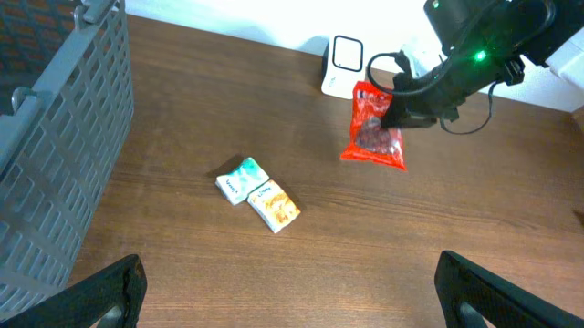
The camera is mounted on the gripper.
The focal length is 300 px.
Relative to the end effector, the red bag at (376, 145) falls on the right.
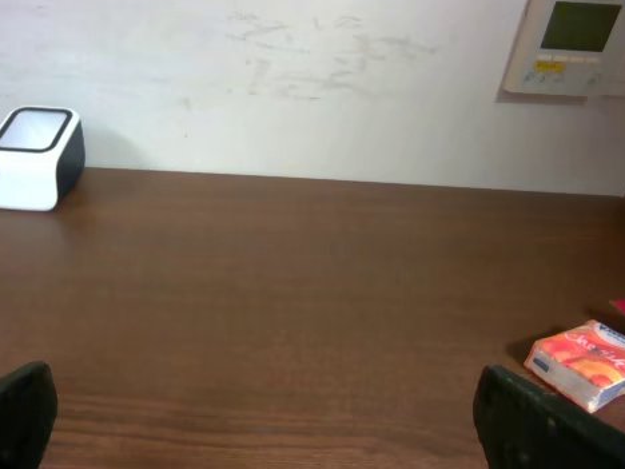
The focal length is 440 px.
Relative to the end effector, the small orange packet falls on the right.
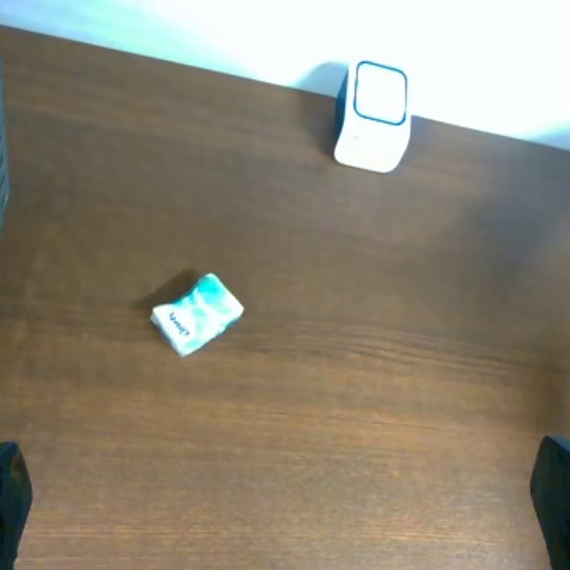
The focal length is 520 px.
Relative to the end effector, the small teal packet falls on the left.
